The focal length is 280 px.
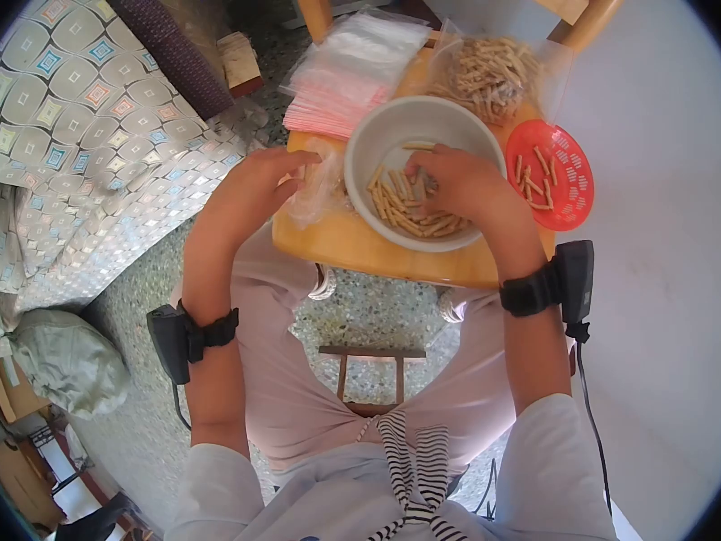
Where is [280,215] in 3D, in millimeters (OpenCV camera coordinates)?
(-113, -77, 373)

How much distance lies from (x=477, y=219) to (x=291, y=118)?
284 mm

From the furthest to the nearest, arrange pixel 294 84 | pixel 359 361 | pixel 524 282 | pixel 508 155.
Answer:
pixel 359 361
pixel 294 84
pixel 508 155
pixel 524 282

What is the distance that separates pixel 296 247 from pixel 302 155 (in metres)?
0.136

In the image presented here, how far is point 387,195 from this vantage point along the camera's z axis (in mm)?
351

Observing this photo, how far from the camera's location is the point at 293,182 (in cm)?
30.1

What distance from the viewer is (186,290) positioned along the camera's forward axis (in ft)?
0.739

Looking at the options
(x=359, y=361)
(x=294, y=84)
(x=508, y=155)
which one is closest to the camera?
(x=508, y=155)

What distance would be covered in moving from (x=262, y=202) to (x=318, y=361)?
0.685 m

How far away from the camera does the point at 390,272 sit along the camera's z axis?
1.220ft

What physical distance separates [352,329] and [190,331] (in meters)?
0.645

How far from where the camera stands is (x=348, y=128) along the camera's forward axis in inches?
13.27

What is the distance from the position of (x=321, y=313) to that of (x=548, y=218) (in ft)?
2.178

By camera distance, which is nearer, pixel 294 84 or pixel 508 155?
pixel 508 155

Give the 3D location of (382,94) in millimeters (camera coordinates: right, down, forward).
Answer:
(31, -247, 332)

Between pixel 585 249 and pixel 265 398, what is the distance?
406 mm

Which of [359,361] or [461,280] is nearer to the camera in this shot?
[461,280]

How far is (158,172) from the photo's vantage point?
44.5 cm

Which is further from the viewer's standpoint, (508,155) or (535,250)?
(508,155)

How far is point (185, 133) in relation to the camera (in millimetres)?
343

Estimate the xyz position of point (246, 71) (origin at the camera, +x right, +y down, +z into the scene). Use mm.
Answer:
(-185, -323, 336)

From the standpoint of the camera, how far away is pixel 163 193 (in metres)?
0.535

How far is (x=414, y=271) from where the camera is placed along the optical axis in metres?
0.368
